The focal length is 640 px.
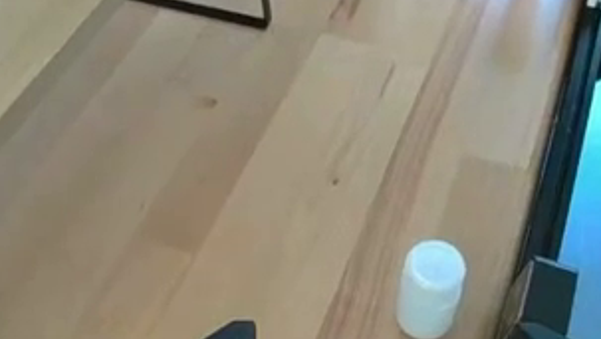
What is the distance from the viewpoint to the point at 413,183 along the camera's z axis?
1.440 feet

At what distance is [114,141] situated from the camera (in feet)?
1.57

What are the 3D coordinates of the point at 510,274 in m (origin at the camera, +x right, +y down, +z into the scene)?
(0.132, 0.066, 0.393)

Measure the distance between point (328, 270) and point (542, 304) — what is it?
0.14m

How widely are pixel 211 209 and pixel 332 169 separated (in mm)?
88

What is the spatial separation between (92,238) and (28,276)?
0.04m

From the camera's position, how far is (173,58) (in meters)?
0.53

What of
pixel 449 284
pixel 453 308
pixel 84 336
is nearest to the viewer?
pixel 449 284

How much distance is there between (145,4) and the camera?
57.7 centimetres

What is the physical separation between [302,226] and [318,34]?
0.19 meters

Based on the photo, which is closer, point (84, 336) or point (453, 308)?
point (453, 308)

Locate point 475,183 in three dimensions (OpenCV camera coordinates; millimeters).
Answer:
(120, 10, 437)

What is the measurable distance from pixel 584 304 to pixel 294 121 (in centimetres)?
100.2

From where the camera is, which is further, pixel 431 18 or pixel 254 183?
pixel 431 18

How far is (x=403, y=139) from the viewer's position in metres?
0.46

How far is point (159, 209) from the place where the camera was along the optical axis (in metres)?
0.44

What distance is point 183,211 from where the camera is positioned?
435 millimetres

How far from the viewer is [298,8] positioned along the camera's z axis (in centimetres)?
56.2

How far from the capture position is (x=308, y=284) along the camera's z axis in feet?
1.29

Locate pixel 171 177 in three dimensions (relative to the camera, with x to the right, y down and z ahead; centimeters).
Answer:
(-8.9, 0.7, 45.4)

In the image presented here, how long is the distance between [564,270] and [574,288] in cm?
1.1

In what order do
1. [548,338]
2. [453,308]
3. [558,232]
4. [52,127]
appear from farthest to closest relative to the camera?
[52,127] > [558,232] > [453,308] > [548,338]

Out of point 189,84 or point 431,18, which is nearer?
point 189,84
